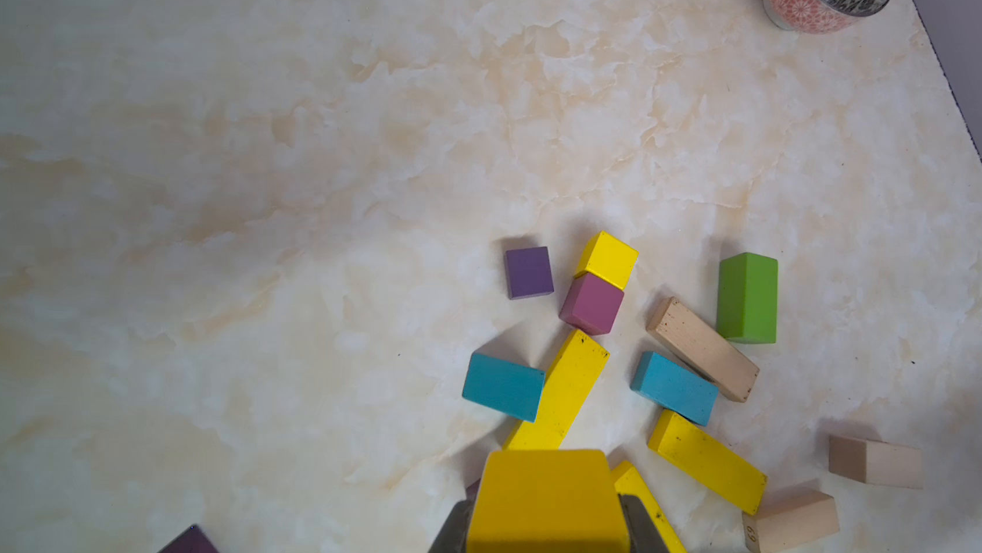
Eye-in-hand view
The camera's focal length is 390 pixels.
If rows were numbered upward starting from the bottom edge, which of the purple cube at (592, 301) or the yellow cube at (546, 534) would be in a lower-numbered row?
The yellow cube

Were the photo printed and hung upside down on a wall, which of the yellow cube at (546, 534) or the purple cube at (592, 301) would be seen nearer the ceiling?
The yellow cube

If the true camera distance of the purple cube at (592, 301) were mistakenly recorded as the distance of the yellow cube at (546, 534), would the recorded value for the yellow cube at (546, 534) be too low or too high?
Too high

